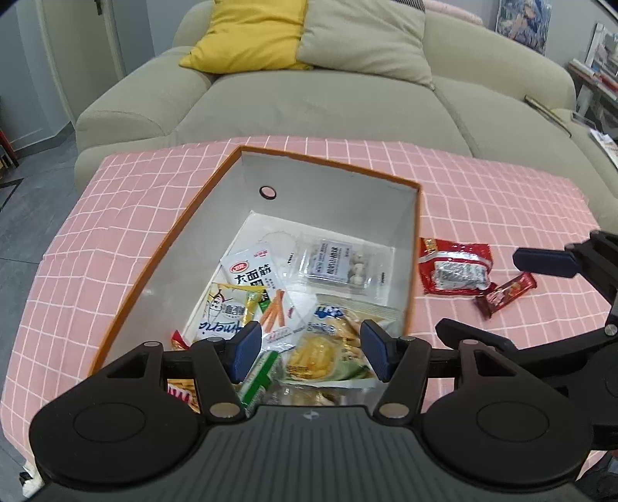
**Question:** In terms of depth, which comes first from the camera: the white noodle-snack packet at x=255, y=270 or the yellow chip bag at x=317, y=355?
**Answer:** yellow chip bag

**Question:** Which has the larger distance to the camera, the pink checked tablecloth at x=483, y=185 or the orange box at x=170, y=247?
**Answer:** pink checked tablecloth

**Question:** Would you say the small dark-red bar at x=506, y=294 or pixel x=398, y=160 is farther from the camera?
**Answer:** pixel x=398, y=160

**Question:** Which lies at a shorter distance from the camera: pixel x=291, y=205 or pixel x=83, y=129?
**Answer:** pixel x=291, y=205

